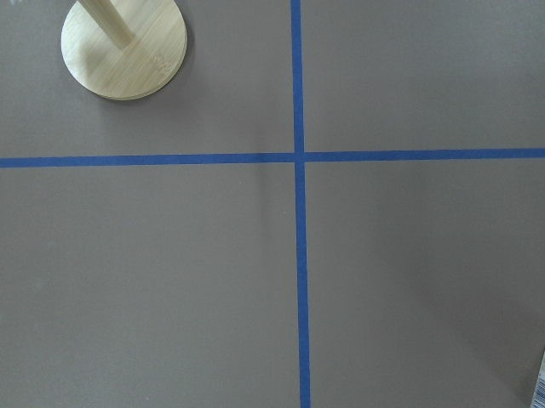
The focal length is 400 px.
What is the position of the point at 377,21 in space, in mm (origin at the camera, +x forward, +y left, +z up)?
(412, -109, 193)

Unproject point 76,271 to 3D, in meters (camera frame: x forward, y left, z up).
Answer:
(0.398, 0.198, -0.066)

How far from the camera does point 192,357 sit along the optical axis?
38.9 centimetres

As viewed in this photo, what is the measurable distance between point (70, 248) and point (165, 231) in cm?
9.8

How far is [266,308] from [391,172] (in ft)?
0.606

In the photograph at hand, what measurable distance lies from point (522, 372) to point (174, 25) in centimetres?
48.8

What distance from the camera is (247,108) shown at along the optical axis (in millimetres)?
407

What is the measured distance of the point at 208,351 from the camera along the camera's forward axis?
0.390 meters

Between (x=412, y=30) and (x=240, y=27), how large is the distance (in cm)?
17.9

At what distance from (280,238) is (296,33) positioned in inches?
8.42

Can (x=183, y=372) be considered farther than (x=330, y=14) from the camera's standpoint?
No

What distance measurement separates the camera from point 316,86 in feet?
1.339

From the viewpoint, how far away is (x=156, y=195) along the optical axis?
0.402m

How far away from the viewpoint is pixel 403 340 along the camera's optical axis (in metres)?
0.387

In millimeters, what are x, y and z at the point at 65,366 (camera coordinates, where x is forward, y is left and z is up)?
(391, 205, -159)

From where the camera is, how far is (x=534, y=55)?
40.7cm

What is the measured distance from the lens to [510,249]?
392mm

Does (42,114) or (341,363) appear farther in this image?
(42,114)

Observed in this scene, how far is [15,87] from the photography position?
414 mm

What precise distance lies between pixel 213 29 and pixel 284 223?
216mm
